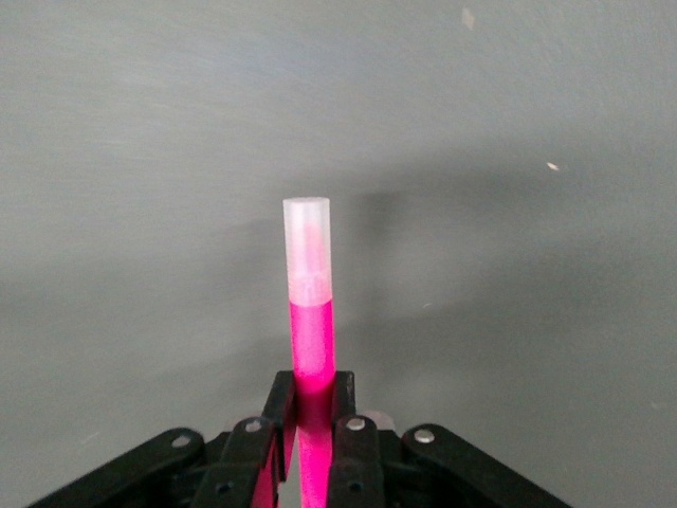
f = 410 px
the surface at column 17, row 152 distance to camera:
0.182 m
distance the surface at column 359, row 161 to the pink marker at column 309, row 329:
0.083 m
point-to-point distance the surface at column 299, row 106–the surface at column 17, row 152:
0.128 m
